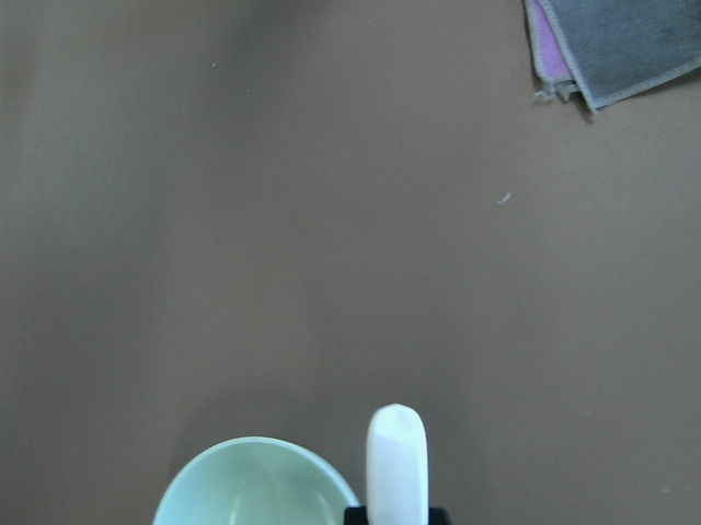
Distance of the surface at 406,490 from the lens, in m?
It's 0.140 m away.

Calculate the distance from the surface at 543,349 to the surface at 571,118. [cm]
Just about 15.8 cm.

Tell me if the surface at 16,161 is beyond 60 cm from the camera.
no

